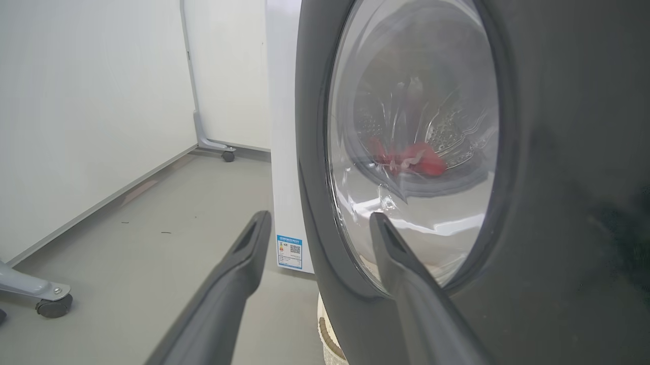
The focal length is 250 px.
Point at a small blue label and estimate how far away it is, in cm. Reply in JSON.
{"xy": [290, 245], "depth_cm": 58.1}
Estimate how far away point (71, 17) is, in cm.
55.5
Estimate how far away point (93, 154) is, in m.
0.679
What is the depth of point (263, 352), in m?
0.476
